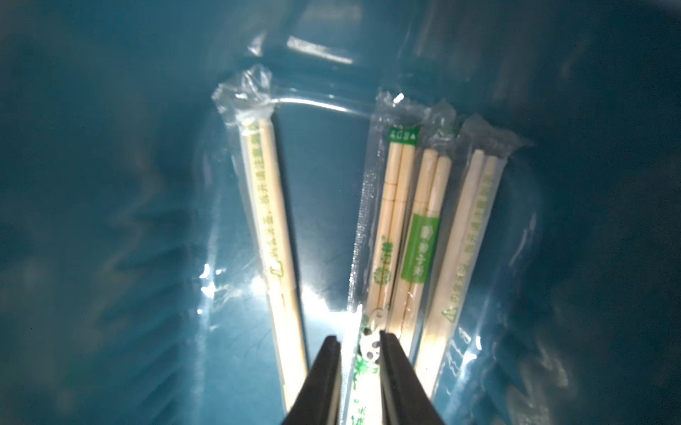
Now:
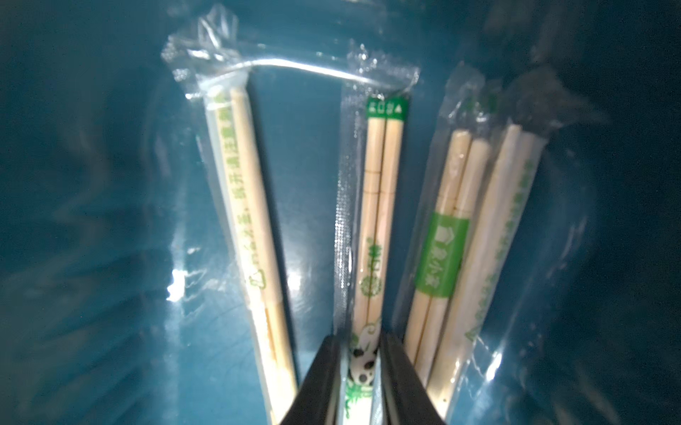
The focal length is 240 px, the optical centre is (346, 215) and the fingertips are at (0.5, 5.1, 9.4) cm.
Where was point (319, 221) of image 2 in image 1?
[327, 223]
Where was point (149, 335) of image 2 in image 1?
[187, 316]
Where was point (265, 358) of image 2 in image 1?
[280, 338]
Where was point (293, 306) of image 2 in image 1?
[303, 294]
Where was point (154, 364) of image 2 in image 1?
[188, 343]
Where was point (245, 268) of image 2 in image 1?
[267, 260]
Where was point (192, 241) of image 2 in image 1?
[223, 238]
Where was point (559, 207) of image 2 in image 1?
[516, 211]
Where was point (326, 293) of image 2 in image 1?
[333, 283]
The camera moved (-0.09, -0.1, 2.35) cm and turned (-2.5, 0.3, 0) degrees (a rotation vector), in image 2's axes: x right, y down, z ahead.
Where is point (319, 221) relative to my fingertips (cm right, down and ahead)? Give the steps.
Match in image 1: (327, 223)
Lens distortion: small
Corrected for the turn = (327, 223) rotated by (2.5, -0.3, 0) degrees = (326, 213)
Parallax in y = 213 − 221 = -8 px, too small to triangulate
Estimated depth ≈ 8.5 cm
Right of the camera = (x − centre x) × depth ÷ focal length = (319 − 346) × 8.5 ÷ 240 = -1.0 cm
Down from the camera = (y − centre y) × depth ÷ focal length = (221 − 215) × 8.5 ÷ 240 = 0.2 cm
From the fingertips = (right, down, depth) − fingertips = (-1.0, 0.2, 8.5) − (0.5, 5.1, 9.4) = (-1.5, -4.9, -0.9) cm
Between the fingers? no
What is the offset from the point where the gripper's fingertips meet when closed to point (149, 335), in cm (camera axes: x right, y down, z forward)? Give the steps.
Match in image 1: (187, 316)
Lens distortion: small
Corrected for the turn = (187, 316) rotated by (2.5, -0.3, 0) degrees = (188, 304)
Parallax in x = 188 − 149 = 39 px
Pixels from centre = 188 − 346 = -158 px
Depth = (focal length × move right − pixels from centre × move ahead) ÷ parallax = (240 × (-0.09) − (-158) × 2.35) ÷ 39 = (-21.6 − (-371.3)) ÷ 39 = 349.7 ÷ 39 = 9.0 cm
Right of the camera ≈ -7.4 cm
Down from the camera ≈ 4.2 cm
From the fingertips = (right, down, depth) − fingertips = (-7.4, 4.2, 9.0) − (0.5, 5.1, 9.4) = (-7.9, -0.9, -0.4) cm
Between the fingers? no
